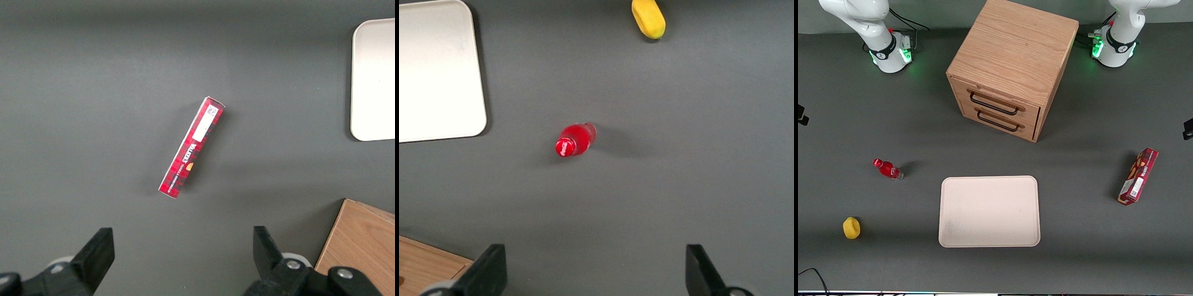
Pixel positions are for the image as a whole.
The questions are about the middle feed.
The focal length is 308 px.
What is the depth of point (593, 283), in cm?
67.1
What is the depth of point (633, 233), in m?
0.65
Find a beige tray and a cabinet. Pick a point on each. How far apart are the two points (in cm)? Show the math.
Beige tray: pixel (413, 72), depth ≈ 61.3 cm
Cabinet: pixel (410, 271), depth ≈ 58.4 cm
Gap in the image plane ≈ 39.2 cm
Depth gap = 61.3 − 58.4 = 2.9 cm
Straight-line distance = √(gap in the image plane² + depth gap²) = √(39.2² + 2.9²) = 39.3 cm
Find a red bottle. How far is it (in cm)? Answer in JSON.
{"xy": [574, 140], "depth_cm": 42.4}
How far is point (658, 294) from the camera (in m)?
0.67
